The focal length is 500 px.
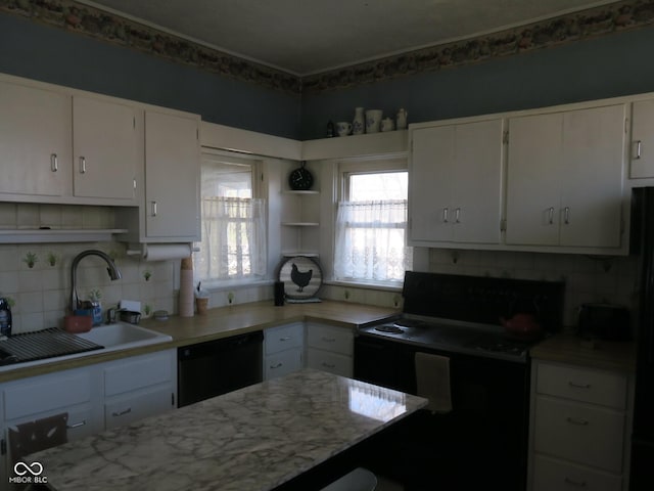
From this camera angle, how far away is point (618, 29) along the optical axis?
2812 mm

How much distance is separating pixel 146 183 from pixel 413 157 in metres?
1.68

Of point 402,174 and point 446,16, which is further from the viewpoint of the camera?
point 402,174

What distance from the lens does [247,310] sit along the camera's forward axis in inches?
141

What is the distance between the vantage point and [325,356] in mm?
3350

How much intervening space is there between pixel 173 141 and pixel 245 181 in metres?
0.95

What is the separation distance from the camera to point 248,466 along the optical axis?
128cm

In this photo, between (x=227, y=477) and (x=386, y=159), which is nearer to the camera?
(x=227, y=477)

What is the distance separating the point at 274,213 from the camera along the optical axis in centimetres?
402

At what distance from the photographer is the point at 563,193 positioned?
8.90ft

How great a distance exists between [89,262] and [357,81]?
2365mm

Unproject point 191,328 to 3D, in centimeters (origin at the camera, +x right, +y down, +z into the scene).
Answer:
(-81, 50, 295)

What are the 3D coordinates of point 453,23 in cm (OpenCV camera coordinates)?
(80, -140, 313)

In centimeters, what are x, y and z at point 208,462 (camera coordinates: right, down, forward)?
(-31, 57, 130)

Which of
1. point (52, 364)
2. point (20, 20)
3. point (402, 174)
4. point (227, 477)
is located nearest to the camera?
point (227, 477)

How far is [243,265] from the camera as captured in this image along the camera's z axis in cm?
388

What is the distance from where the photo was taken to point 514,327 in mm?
2816

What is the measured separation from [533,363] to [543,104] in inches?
62.8

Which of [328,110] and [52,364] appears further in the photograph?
[328,110]

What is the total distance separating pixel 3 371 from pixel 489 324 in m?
2.64

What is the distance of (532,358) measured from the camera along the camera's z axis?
8.32 feet

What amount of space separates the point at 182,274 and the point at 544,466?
2400 mm

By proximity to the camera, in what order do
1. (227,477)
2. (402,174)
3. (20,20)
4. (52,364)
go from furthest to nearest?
(402,174) → (20,20) → (52,364) → (227,477)
